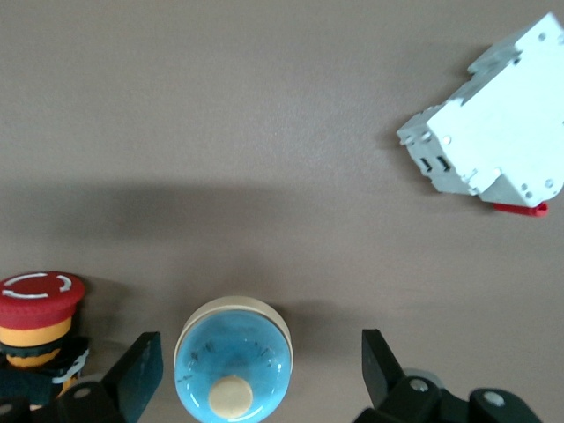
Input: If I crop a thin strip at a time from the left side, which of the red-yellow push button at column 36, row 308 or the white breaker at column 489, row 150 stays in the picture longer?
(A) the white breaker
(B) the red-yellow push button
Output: (A) the white breaker
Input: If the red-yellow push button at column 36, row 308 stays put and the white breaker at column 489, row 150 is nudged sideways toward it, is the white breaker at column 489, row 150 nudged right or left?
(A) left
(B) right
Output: (A) left
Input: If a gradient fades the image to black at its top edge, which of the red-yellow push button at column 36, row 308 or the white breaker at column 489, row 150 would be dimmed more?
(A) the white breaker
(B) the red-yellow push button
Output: (A) the white breaker
